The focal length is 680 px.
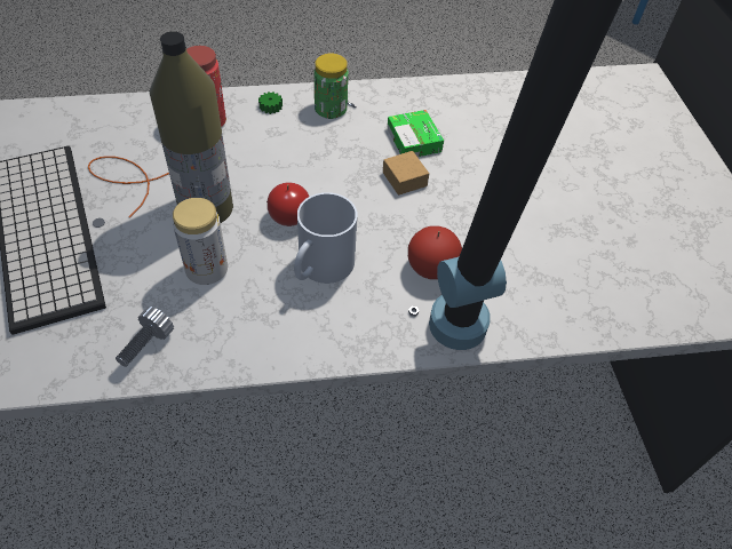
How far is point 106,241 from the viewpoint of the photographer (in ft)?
3.412

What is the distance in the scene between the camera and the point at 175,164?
0.966 meters

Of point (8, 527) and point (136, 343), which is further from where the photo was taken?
point (8, 527)

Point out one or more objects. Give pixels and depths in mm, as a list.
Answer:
- jar (331, 86): 1179 mm
- mug (326, 251): 951 mm
- bottle (190, 127): 909 mm
- keyboard (44, 240): 1017 mm

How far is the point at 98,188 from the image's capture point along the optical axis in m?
1.109

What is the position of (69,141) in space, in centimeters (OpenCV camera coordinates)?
(-52.4, -23.5, 117.5)

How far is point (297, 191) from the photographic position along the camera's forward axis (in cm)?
103.9

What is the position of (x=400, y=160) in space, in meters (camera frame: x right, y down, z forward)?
(0.058, -0.191, 1.138)

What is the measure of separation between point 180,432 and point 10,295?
2.196ft

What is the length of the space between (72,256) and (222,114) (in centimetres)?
37.2

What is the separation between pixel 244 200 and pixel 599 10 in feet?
2.325

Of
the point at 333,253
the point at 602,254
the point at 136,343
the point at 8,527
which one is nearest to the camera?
the point at 136,343

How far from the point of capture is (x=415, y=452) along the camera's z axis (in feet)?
5.020

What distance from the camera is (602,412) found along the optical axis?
5.303ft

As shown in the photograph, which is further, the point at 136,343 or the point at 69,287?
the point at 69,287

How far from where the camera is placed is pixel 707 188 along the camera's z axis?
117.6cm

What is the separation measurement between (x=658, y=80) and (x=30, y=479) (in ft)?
5.086

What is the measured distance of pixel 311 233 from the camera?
36.62 inches
